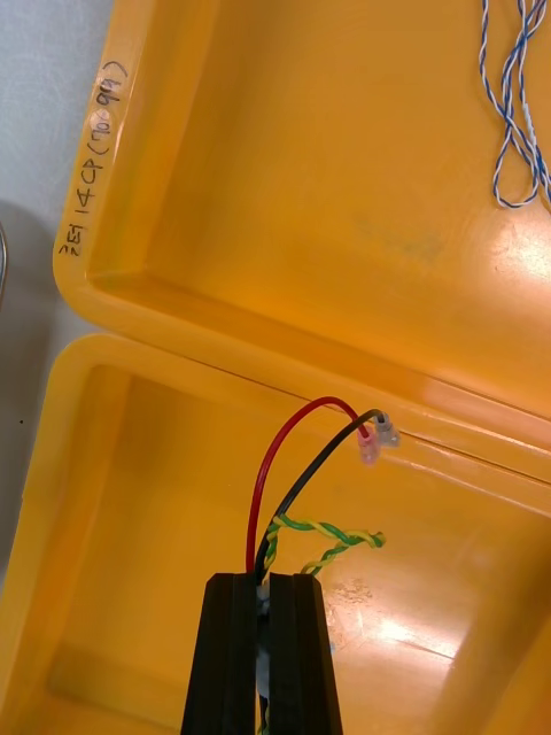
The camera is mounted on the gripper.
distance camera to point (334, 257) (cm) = 25
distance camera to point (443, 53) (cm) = 22
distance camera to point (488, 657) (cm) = 31
